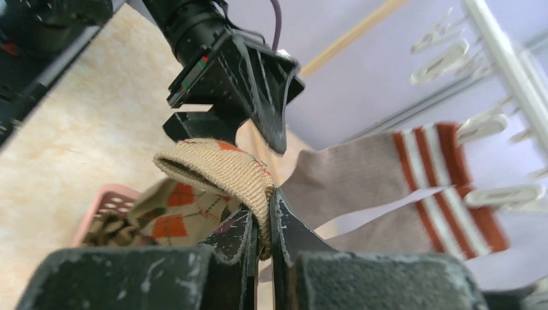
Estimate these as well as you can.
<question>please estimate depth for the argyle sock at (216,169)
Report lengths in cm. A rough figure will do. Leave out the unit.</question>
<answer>12</answer>
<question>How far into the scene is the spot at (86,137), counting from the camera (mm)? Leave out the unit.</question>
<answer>379</answer>
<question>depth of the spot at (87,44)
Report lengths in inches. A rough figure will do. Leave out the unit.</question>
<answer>18</answer>
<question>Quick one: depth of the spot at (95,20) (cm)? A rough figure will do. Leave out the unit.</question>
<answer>34</answer>
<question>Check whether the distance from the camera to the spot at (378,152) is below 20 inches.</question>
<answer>yes</answer>
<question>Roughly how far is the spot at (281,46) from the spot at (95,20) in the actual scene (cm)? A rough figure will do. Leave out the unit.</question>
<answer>45</answer>
